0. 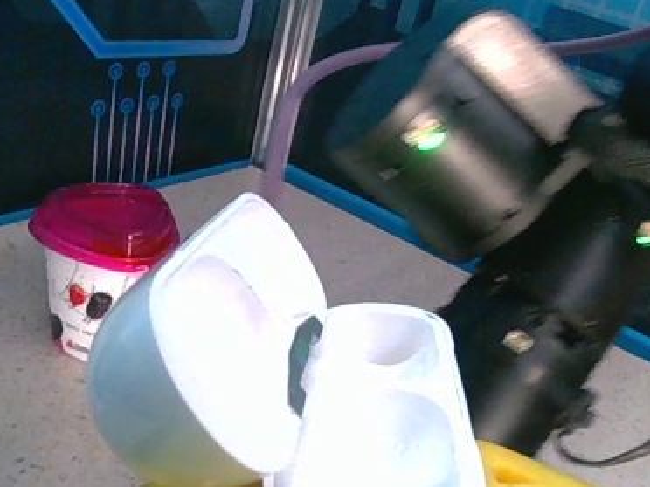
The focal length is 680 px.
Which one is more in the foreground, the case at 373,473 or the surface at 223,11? It looks like the case at 373,473 is nearer.
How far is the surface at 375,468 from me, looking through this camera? Close to 6.7 cm.
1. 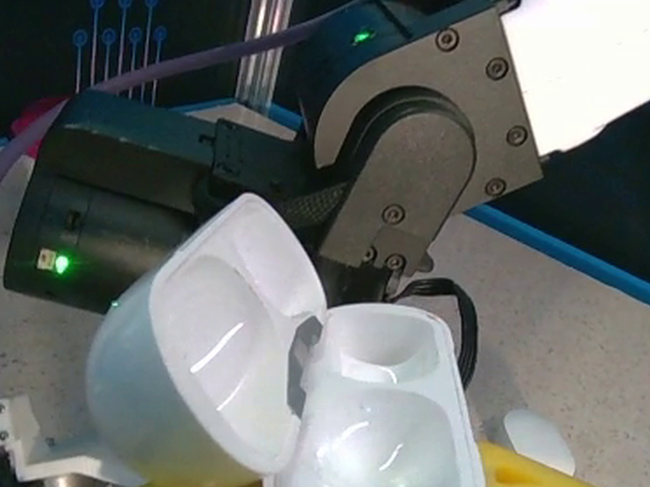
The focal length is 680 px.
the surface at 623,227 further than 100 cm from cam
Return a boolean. False
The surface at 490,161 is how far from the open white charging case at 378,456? ~14.8 cm
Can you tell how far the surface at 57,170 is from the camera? I'd estimate 20.4 cm.
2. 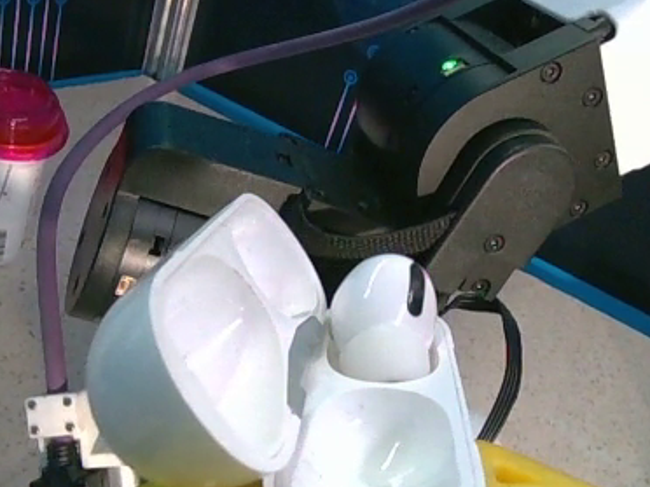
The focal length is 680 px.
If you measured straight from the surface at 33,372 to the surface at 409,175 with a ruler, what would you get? Roughly 29.3 cm in a straight line.
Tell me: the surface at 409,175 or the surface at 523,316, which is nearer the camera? Pretty sure it's the surface at 409,175.
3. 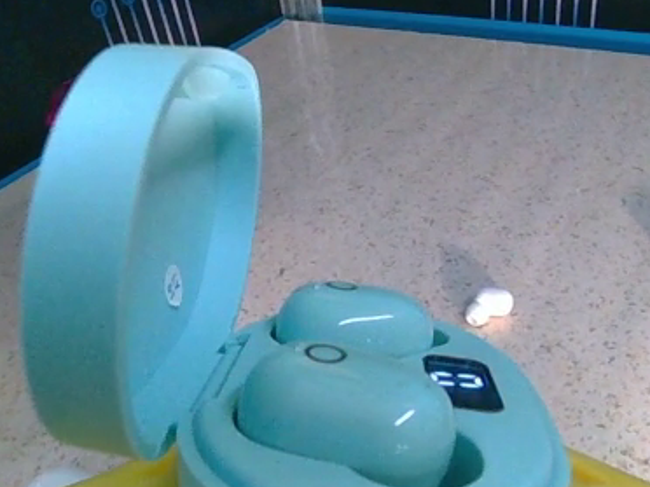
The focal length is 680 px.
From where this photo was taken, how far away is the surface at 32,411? Its depth is about 36.1 cm.
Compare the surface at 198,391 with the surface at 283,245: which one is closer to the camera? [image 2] The closer one is the surface at 198,391.
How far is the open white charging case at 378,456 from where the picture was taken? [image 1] 6.7 cm, roughly.
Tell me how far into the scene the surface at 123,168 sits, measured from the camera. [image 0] Depth: 78.4 cm.
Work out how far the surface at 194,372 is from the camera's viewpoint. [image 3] The surface at 194,372 sits about 7.9 cm away.
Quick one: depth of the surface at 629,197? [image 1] About 73.2 cm from the camera.
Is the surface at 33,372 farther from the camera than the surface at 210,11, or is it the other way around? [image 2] That's the surface at 210,11.
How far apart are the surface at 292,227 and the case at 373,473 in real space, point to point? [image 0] ~70.8 cm
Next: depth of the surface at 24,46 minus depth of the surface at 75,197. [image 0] The surface at 24,46 is farther by 15.3 cm.
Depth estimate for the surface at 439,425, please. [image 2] 7.2 cm from the camera.
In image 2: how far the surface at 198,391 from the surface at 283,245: roughly 4.6 cm
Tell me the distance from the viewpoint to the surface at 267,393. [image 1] That's 6.8 cm.
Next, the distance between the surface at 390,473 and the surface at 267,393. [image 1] Straight line: 1.4 cm.
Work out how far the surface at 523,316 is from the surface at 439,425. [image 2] The distance is about 59.4 cm.
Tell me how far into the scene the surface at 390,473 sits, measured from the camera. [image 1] 6.5 cm.
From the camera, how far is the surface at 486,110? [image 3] Somewhere near 55.9 cm.
